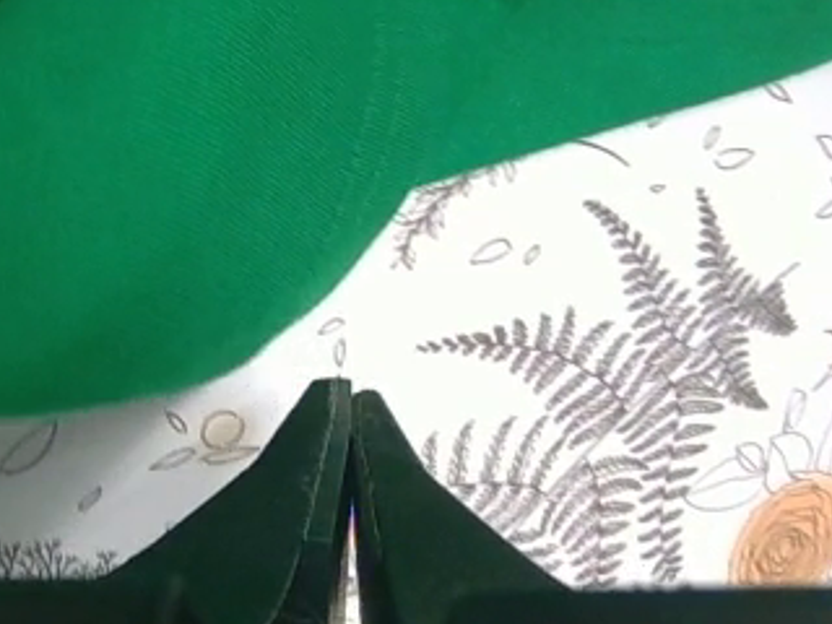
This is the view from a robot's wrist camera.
> Please report the left/right offset of the green cloth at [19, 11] from the gripper. [meters] Number only. Count right as positive.
-0.038
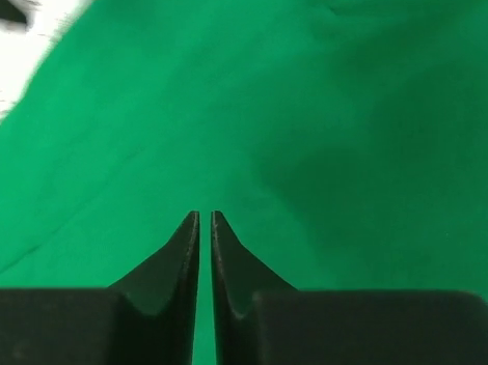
> Please report the left/right offset of the green cloth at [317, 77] from the gripper. [meters] Number only. Count right as positive.
0.046
